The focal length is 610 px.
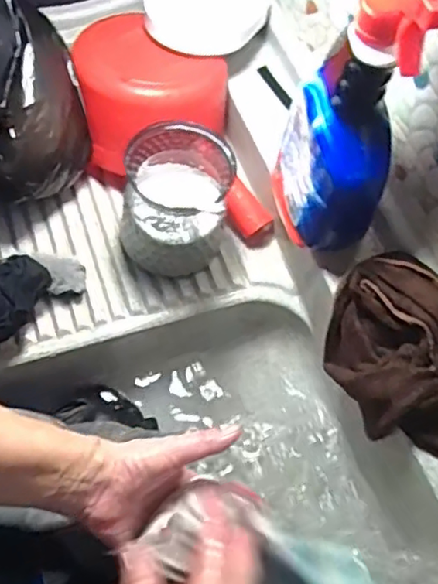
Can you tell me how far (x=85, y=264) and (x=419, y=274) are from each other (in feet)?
1.05

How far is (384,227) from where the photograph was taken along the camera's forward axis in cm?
58.5

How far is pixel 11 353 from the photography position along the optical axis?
579mm

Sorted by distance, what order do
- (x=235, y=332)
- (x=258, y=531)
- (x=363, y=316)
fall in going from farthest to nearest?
(x=235, y=332)
(x=363, y=316)
(x=258, y=531)

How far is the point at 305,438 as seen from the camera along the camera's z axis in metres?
0.64

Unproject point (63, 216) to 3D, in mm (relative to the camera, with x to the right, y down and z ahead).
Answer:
(-169, -82, 651)

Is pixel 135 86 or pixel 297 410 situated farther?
pixel 297 410

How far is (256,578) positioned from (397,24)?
1.274ft

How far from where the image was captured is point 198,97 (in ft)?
2.00

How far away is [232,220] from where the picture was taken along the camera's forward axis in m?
0.64

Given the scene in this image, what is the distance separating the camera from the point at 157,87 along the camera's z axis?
592 millimetres

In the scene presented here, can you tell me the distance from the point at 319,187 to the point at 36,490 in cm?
32.5

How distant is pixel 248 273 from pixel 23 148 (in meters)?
0.27

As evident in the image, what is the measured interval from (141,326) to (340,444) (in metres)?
0.24

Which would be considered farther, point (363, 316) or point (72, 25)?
point (72, 25)

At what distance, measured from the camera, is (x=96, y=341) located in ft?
1.97

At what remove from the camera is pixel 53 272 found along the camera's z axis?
58.7 cm

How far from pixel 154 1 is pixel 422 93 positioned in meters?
0.33

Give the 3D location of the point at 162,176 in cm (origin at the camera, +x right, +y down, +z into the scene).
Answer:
(-5.9, -11.9, 62.2)

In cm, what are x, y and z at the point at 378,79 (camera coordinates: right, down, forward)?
(11.4, -15.4, 44.1)

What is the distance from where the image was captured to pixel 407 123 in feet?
1.73

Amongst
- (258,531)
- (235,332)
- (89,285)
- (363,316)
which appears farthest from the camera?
(235,332)

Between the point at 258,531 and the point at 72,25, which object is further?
the point at 72,25
